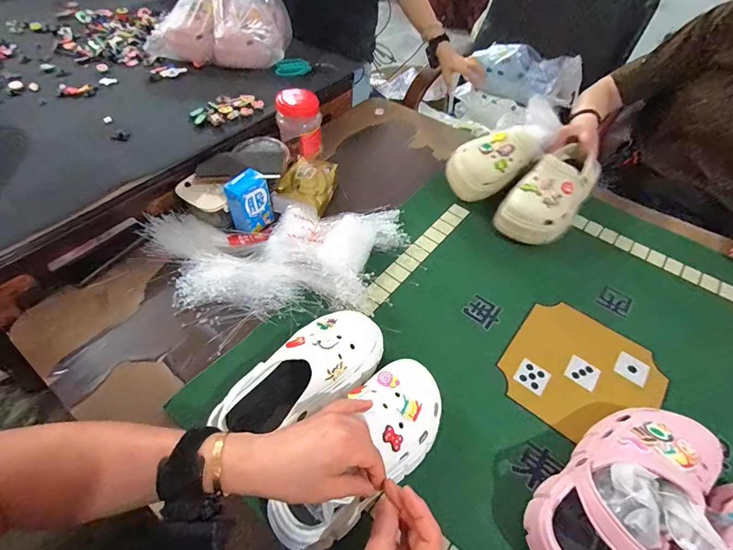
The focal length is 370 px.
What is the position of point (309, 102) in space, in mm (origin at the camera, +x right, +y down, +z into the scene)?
(-116, -350, 749)

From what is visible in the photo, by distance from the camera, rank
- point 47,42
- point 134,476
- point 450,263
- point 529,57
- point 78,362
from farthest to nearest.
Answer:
point 529,57
point 47,42
point 450,263
point 78,362
point 134,476

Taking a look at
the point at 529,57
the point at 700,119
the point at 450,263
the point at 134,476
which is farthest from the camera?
the point at 529,57

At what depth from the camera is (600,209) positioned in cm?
84.4

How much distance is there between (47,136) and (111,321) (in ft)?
1.301

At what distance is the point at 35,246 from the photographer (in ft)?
1.851

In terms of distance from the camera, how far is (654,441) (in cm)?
42.4

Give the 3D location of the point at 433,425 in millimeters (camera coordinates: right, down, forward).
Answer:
(82, 185, 456)

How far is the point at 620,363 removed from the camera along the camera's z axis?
22.88 inches

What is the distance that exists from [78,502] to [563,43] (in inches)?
62.39

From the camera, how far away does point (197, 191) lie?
2.290 feet

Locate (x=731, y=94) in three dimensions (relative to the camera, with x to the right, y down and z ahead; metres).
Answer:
(0.783, -0.387, 0.794)

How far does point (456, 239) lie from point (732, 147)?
64.3 cm

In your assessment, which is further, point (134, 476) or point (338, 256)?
point (338, 256)

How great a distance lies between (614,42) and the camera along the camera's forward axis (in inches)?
45.61

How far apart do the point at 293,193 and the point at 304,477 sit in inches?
21.12

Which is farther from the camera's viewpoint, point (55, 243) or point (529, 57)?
point (529, 57)

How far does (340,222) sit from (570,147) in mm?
516

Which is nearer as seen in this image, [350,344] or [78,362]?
[350,344]

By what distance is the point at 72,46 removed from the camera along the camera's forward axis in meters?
0.895

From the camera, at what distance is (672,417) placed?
1.526 ft

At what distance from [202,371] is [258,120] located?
52.4cm

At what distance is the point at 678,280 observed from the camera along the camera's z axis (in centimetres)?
69.1
